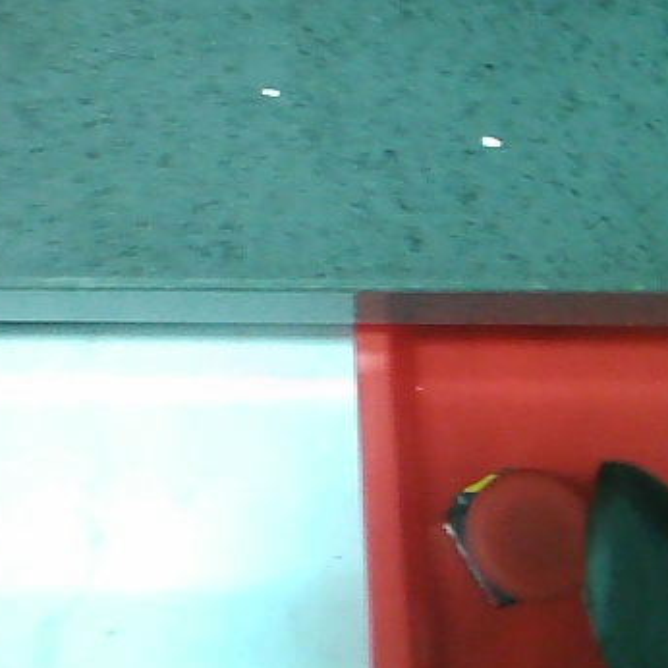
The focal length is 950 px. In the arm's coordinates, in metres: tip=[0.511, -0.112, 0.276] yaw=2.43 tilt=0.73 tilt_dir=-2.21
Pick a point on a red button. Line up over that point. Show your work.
Red button: at (520, 535)
Spot straight below the gripper: (342, 614)
Offset right in the image ~ 0.055 m
Offset up in the image ~ 0.018 m
Image right, in the arm's axes = (cos(yaw), sin(yaw)) = (cos(2.43), sin(2.43)) = (-0.757, 0.653)
Image up, in the arm's axes = (-sin(yaw), cos(yaw)) = (-0.653, -0.757)
Move = offset right * image right + offset up * image up = 0.055 * (-0.757, 0.653) + 0.018 * (-0.653, -0.757) = (-0.053, 0.022) m
New position = tip + move = (0.511, -0.112) + (-0.053, 0.022) = (0.458, -0.090) m
Distance to move = sqrt((-0.053)**2 + 0.022**2) = 0.057 m
Lined up to begin with (within 0.02 m)? 0.057 >= 0.02, so no
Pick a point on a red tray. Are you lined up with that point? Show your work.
Red tray: at (628, 404)
Spot straight below the gripper: (342, 614)
Offset right in the image ~ 0.112 m
Offset up in the image ~ 0.074 m
Image right, in the arm's axes = (cos(yaw), sin(yaw)) = (cos(2.43), sin(2.43)) = (-0.757, 0.653)
Image up, in the arm's axes = (-sin(yaw), cos(yaw)) = (-0.653, -0.757)
Move = offset right * image right + offset up * image up = 0.112 * (-0.757, 0.653) + 0.074 * (-0.653, -0.757) = (-0.133, 0.017) m
New position = tip + move = (0.511, -0.112) + (-0.133, 0.017) = (0.378, -0.095) m
Distance to move = sqrt((-0.133)**2 + 0.017**2) = 0.134 m
Lined up (within 0.02 m)? 0.134 >= 0.02, so no
